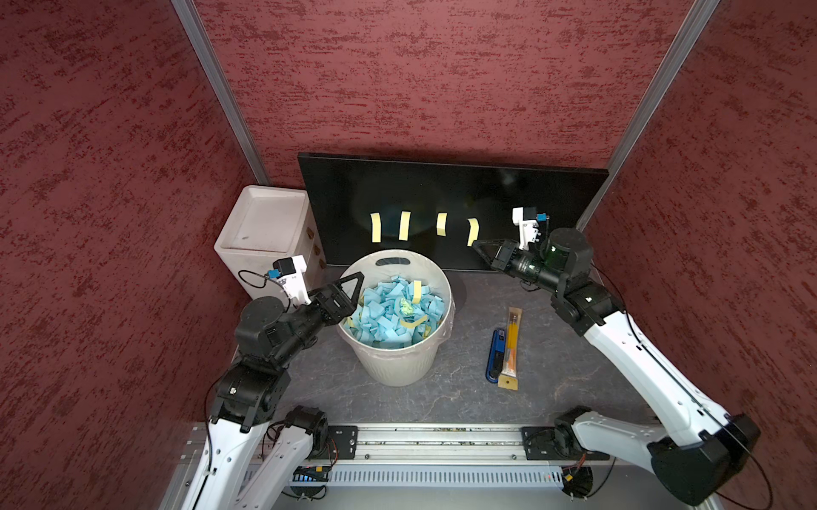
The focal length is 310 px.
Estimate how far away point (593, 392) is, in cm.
83.6
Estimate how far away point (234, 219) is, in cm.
86.5
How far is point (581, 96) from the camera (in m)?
0.88
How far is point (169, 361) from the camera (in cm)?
69.7
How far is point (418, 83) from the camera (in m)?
0.85
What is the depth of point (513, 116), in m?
0.92
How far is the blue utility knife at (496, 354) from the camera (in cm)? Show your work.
Edges: (492, 381), (500, 328)
Actual size ≈ 15.0 cm
Apparent size = sqrt((500 - 492)^2 + (381 - 328)^2) = 54 px
Depth = focal length * actual size / apparent size = 310 * 15.0 / 54 = 86.1 cm
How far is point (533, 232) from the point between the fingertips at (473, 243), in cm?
12.5
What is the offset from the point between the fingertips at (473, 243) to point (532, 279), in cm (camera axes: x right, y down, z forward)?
9.4, 7.0, -9.2
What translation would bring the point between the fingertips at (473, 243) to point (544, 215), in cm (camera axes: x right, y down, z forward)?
12.8, -5.4, -6.3
